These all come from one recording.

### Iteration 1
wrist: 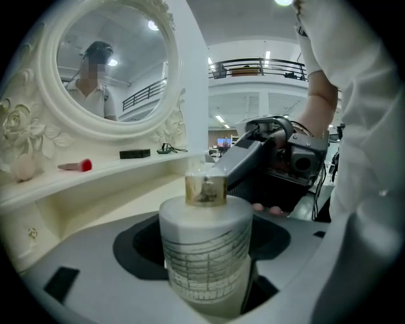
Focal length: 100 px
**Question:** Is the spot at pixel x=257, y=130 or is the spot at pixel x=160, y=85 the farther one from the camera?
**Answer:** the spot at pixel x=160, y=85

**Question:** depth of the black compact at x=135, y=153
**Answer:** around 19.8 cm


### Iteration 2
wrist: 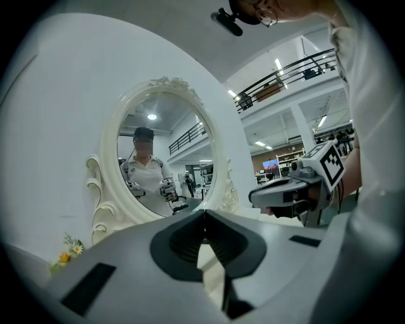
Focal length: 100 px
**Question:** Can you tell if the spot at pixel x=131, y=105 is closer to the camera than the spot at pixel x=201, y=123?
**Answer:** yes

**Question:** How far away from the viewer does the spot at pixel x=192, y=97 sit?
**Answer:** around 44.2 cm

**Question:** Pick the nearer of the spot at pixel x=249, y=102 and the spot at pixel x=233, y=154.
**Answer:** the spot at pixel x=233, y=154

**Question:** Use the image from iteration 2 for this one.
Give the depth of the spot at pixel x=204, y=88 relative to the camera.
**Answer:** around 59.8 cm

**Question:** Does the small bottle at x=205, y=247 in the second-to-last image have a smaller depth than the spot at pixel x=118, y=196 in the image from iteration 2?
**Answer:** yes

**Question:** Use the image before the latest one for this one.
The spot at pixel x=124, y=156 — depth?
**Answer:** around 19.1 cm

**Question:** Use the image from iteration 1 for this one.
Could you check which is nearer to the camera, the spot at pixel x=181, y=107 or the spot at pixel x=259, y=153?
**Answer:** the spot at pixel x=259, y=153

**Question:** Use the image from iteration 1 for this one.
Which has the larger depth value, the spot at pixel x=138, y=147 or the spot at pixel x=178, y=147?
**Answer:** the spot at pixel x=178, y=147

